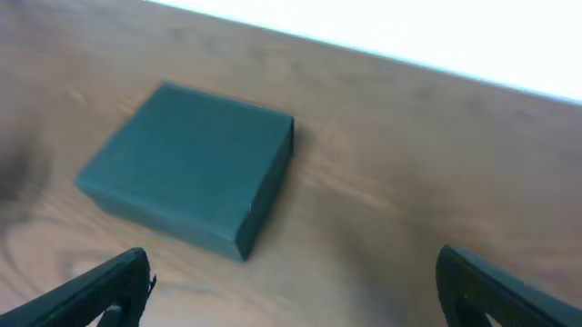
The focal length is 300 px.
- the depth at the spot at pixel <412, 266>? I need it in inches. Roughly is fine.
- 14in
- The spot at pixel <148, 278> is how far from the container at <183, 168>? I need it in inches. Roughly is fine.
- 10in
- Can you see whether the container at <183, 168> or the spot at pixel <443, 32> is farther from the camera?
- the spot at pixel <443, 32>
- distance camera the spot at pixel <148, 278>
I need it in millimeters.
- 100mm
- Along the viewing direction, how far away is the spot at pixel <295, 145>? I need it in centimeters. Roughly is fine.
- 47cm
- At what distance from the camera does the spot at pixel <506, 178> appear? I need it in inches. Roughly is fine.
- 17in
